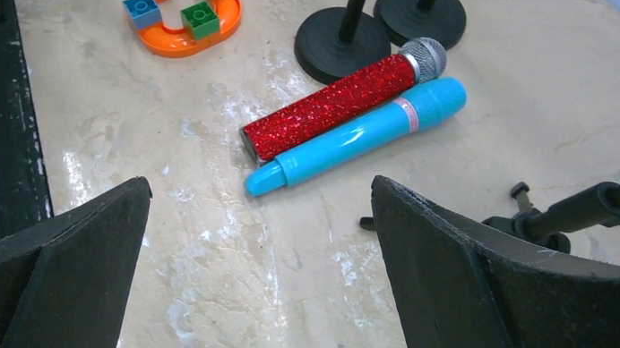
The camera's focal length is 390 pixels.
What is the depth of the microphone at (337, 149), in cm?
38.3
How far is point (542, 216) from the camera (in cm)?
24.3
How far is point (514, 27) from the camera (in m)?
0.47
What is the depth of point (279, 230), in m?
0.35
